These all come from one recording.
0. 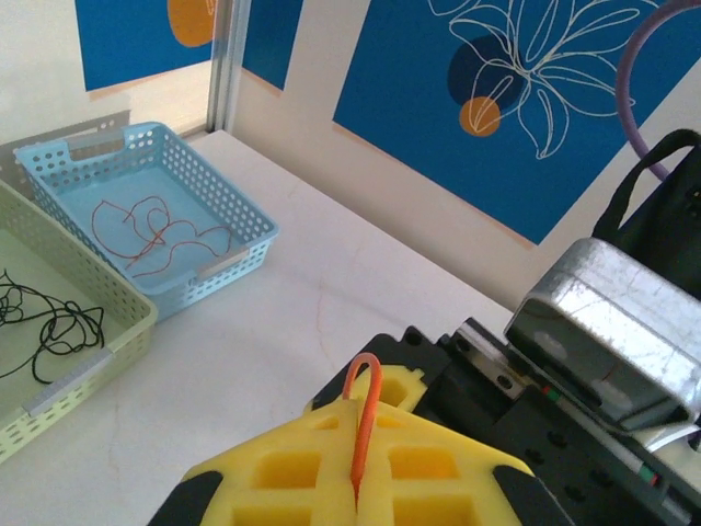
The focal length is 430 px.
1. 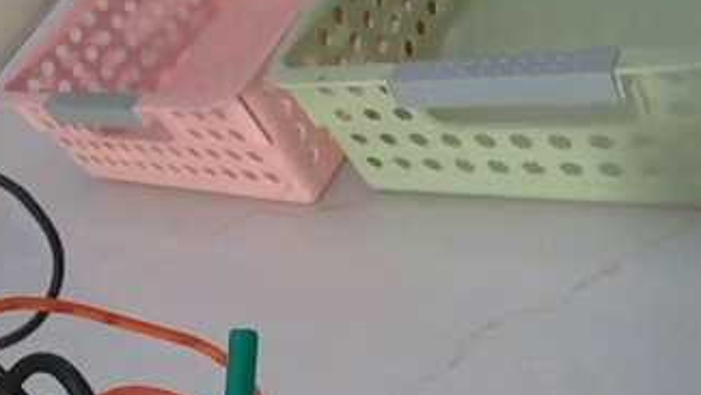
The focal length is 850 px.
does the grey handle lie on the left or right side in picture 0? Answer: left
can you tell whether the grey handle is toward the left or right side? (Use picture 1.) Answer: right
